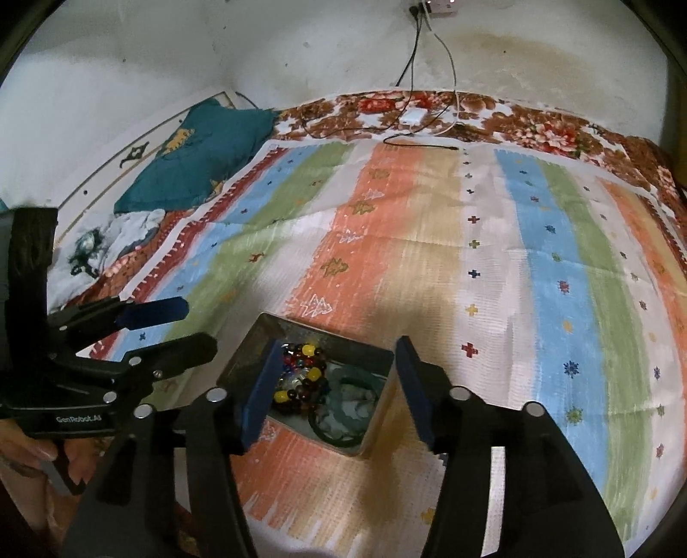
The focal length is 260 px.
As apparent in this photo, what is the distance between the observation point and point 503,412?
6.5 centimetres

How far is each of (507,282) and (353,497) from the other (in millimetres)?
304

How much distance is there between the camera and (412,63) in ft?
2.31

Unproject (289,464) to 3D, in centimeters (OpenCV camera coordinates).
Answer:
(-5.1, 17.6, 20.5)

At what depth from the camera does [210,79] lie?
33.78 inches

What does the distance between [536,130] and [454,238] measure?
0.64 m

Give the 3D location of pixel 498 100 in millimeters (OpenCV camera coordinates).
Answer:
(555, -643, 650)

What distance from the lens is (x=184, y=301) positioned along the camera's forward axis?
7.00 inches

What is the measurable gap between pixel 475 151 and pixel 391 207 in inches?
13.44

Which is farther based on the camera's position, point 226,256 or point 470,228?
point 226,256

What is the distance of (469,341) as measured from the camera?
0.26 m

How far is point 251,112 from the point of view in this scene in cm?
84.5

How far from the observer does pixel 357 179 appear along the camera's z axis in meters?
0.53

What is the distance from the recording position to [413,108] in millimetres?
761

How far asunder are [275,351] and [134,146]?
1042 millimetres

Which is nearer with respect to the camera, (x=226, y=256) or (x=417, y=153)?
(x=226, y=256)

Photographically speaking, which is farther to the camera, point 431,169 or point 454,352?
point 431,169
